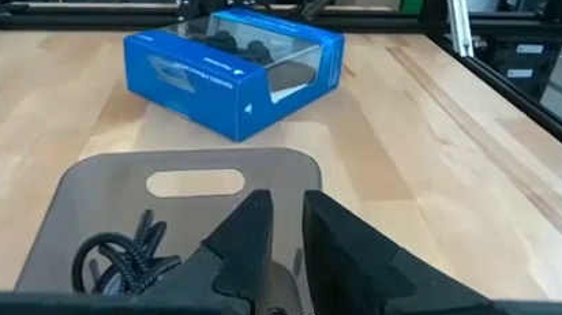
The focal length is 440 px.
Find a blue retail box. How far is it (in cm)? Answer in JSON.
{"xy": [238, 66], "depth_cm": 42.7}
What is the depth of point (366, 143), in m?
0.431
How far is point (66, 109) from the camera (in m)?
0.476
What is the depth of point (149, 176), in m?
0.267
